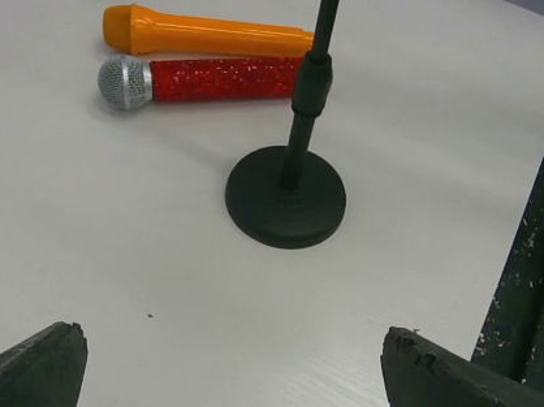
In the photo, does the red glitter microphone lie right or left of the round-base stand at (x=286, y=219)?
a. left
b. right
-> a
Which vertical direction in the frame gets the round-base stand at (x=286, y=219) over to the red glitter microphone?
a. down
b. up
-> b
